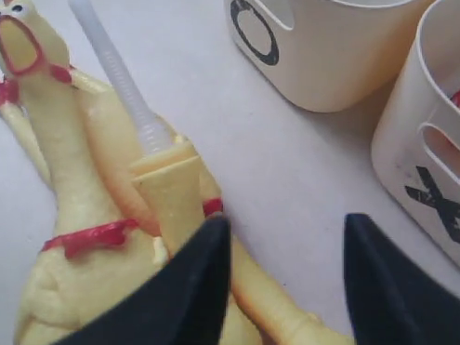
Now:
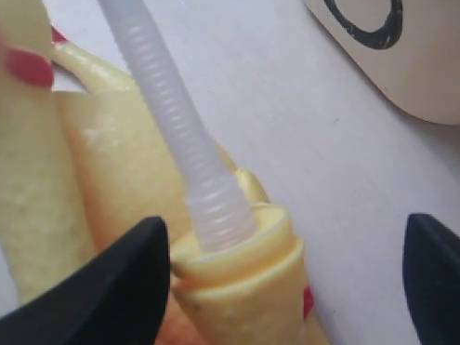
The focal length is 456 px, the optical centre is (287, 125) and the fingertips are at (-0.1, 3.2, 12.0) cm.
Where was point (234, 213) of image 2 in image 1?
[160, 139]
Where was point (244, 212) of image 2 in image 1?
[168, 140]
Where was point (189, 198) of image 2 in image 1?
[138, 133]
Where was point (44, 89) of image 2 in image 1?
[67, 85]
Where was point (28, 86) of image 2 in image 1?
[60, 82]
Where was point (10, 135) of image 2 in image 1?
[52, 105]
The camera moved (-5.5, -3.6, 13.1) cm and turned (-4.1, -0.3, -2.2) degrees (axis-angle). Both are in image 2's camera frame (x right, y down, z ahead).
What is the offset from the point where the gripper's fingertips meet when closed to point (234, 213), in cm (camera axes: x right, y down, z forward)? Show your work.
Same point in image 1: (160, 139)
Lens distortion: small
Corrected for the turn = (160, 139) rotated by (4.1, 0.3, 2.2) degrees = (163, 102)
Shift in y = 102 - 213 = -111 px
Pixels from centre = 102 - 125 = -23 px
Depth = (focal length * move down - pixels from centre * move ahead) / shift = (456 * (-3.6) - (-23) * 13.1) / (-111) = (-1641.6 - (-301.3)) / (-111) = -1340.3 / (-111) = 12.1 cm
Right of the camera = (x - centre x) * depth / focal length = (234 - 287) * 12.1 / 456 = -1.4 cm
Down from the camera = (y - centre y) * depth / focal length = (213 - 125) * 12.1 / 456 = 2.3 cm
Offset = (right, down, depth) - fingertips = (-1.4, 2.3, 12.1) - (-0.1, 3.2, 12.0) = (-1.3, -0.9, 0.1) cm
Between the fingers? yes
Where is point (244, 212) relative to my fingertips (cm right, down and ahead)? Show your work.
Same point in image 1: (168, 140)
Lens distortion: small
Corrected for the turn = (168, 140) rotated by (4.1, 0.3, 2.2) degrees = (171, 103)
Shift in y = 103 - 212 = -109 px
Pixels from centre = 103 - 125 = -22 px
Depth = (focal length * move down - pixels from centre * move ahead) / shift = (456 * (-3.6) - (-22) * 13.1) / (-109) = (-1641.6 - (-288.2)) / (-109) = -1353.4 / (-109) = 12.4 cm
Right of the camera = (x - centre x) * depth / focal length = (244 - 287) * 12.4 / 456 = -1.2 cm
Down from the camera = (y - centre y) * depth / focal length = (212 - 125) * 12.4 / 456 = 2.4 cm
Offset = (right, down, depth) - fingertips = (-1.2, 2.4, 12.4) - (-0.1, 3.2, 12.0) = (-1.1, -0.8, 0.4) cm
Between the fingers? maybe
